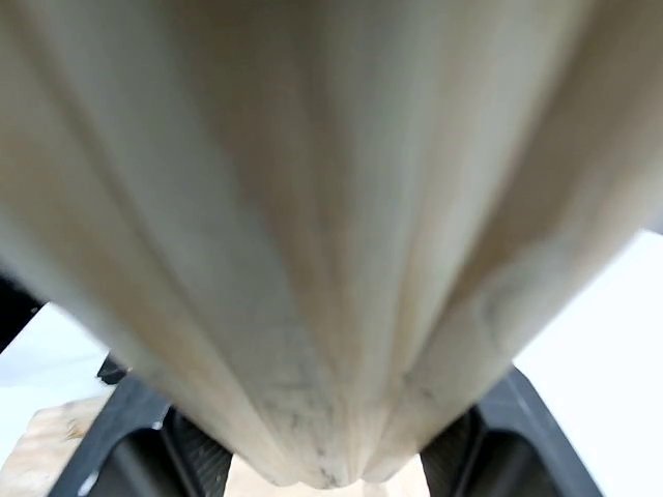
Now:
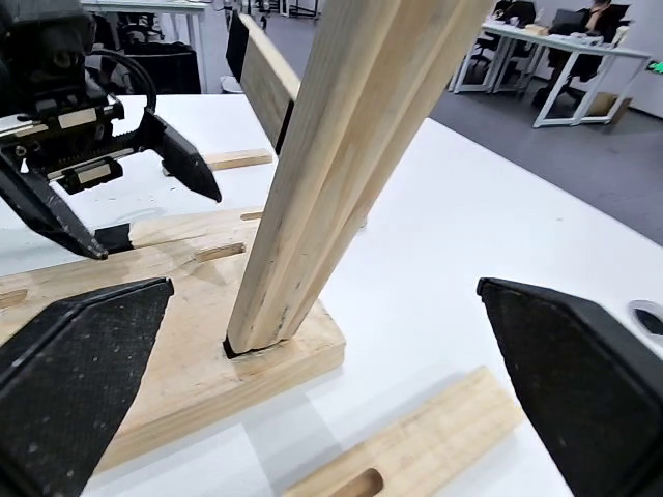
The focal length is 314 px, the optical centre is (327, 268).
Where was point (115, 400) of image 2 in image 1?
on the gripper
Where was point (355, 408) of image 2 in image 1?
out of view
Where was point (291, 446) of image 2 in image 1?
out of view
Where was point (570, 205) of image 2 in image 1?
out of view
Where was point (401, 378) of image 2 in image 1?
out of view
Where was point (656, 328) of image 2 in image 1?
out of view
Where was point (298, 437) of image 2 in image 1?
out of view
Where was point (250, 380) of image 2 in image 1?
out of view
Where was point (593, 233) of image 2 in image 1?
out of view
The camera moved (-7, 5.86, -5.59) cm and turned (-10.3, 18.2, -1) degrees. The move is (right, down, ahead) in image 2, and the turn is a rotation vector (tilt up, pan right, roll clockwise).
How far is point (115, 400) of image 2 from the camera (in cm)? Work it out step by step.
Match in image 1: it moves with the camera, so can't triangulate
Estimated depth ≈ 7.2 cm
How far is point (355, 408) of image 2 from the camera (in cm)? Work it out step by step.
Match in image 1: out of view, so can't triangulate
Estimated depth ≈ 19.0 cm
